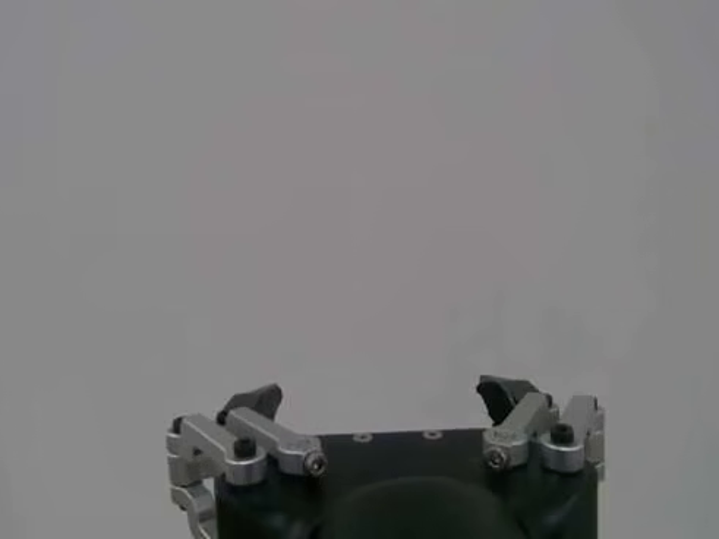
I want to know how far the surface at x=104, y=385 is from the surface at x=419, y=87. Use millimetres.
474

Report the depth value at the surface at x=419, y=87. Use millimetres.
418

Is the surface at x=3, y=435 at less than 900 millimeters from the camera? Return a boolean.
true

Is the surface at x=110, y=49 set back farther from the camera than the surface at x=495, y=65? Return a boolean.
true

Camera distance of the surface at x=309, y=186? Use millimetres.
460

Checking: how far is the surface at x=309, y=186 from the surface at x=110, y=49? Use millimetres.
270

What's the range from the camera to the surface at x=292, y=214? Use millimetres.
468

